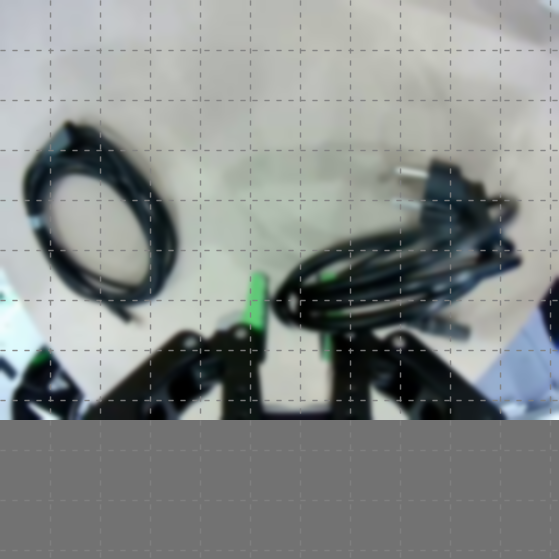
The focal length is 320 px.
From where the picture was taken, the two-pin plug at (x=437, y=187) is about 14.9 centimetres away.
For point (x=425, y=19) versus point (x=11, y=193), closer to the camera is point (x=425, y=19).
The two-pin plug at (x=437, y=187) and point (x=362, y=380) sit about 10.6 centimetres from each other.
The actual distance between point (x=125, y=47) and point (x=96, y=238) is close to 14.8 centimetres.
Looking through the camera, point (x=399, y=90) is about 15.1 centimetres away.
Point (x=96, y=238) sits 22.5 centimetres from the camera.
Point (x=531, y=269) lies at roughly 20.0 centimetres from the camera.
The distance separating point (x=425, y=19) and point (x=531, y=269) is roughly 20.6 centimetres.
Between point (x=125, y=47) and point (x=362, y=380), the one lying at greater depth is point (x=125, y=47).
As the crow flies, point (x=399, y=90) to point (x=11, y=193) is 31.6 centimetres.
